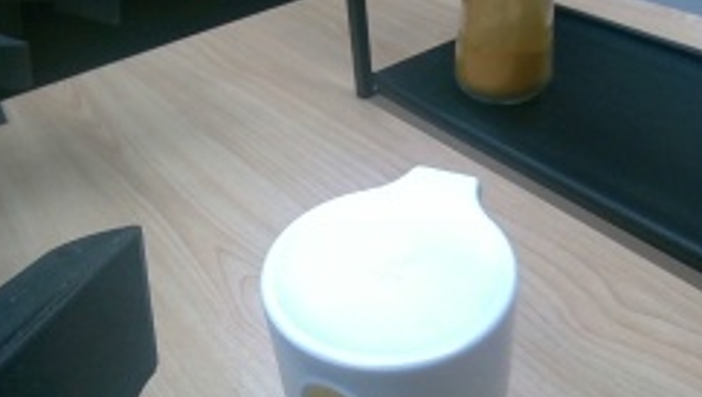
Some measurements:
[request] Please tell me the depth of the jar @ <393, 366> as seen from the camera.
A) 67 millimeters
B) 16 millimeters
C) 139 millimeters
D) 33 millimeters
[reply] C)
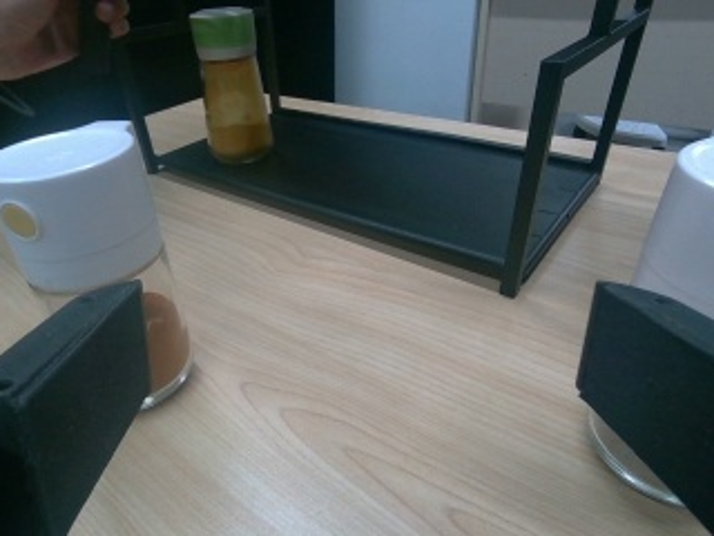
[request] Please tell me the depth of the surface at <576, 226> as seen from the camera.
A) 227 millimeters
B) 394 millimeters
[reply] B)
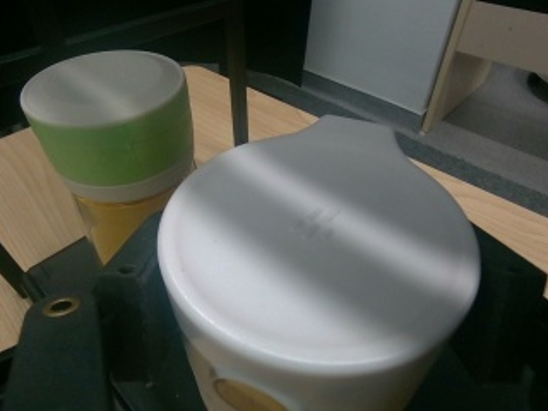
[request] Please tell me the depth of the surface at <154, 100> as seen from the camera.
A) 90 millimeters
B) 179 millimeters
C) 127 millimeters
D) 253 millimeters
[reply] C)
